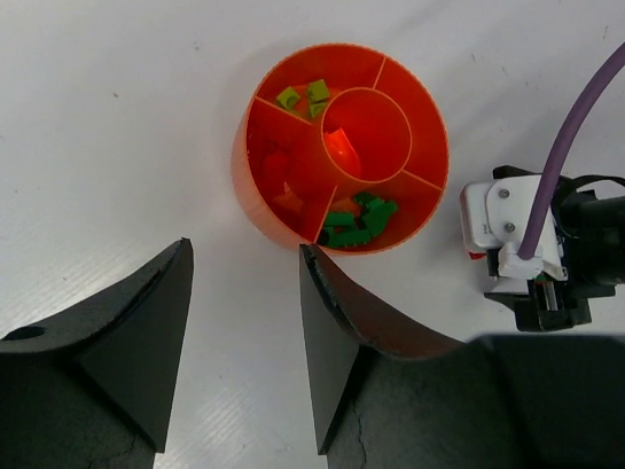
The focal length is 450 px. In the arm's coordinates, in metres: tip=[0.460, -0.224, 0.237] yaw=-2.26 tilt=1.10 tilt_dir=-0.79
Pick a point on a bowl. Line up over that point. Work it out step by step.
Bowl: at (242, 159)
Spot straight below the gripper: (201, 275)
Gap right in the picture ≈ 0.017 m
Gap up in the picture ≈ 0.072 m
Picture right, in the arm's axes = (cos(yaw), sin(yaw)) = (cos(-2.26), sin(-2.26)) = (-0.636, -0.772)
Picture up, in the arm's axes = (-sin(yaw), cos(yaw)) = (0.772, -0.636)
Move = gap right × picture right + gap up × picture up = 0.017 × (-0.636, -0.772) + 0.072 × (0.772, -0.636) = (0.045, -0.059) m
New position = tip + move = (0.460, -0.224) + (0.045, -0.059) = (0.505, -0.283) m
Length of the move = √(0.045² + (-0.059)²) = 0.074 m
Lined up already (within 0.02 m)? 0.074 ≥ 0.02, so no
